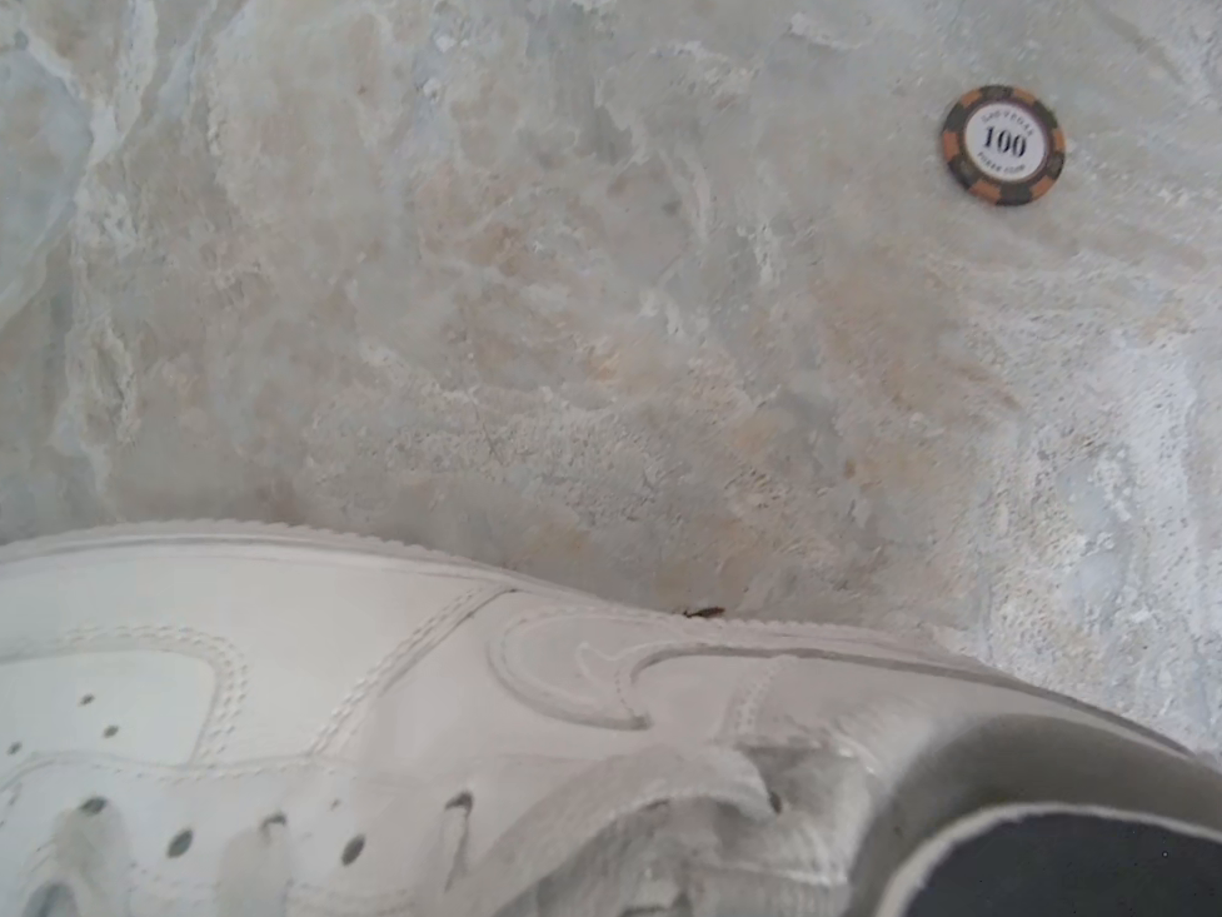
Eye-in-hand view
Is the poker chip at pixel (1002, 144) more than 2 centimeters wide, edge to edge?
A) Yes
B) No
A
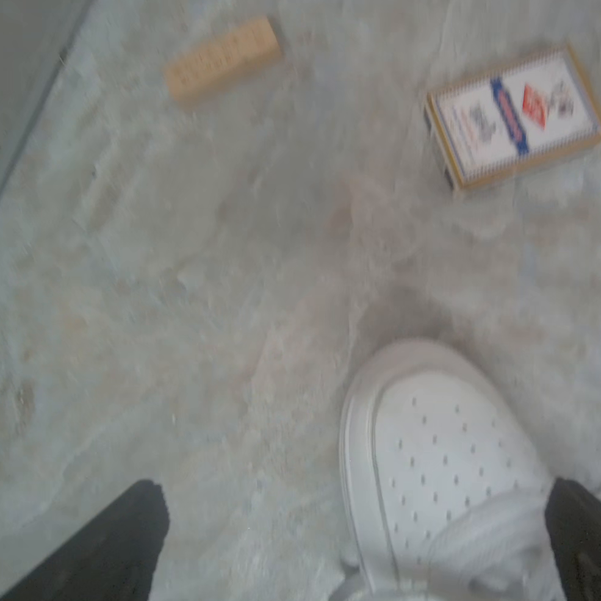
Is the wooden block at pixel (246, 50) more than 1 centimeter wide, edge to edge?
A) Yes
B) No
A
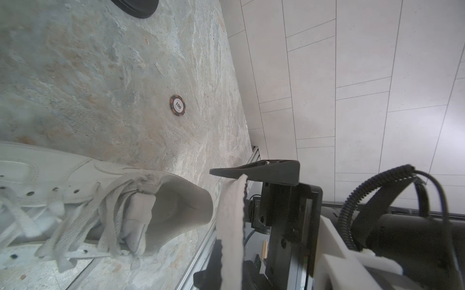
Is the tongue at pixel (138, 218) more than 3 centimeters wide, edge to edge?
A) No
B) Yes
A
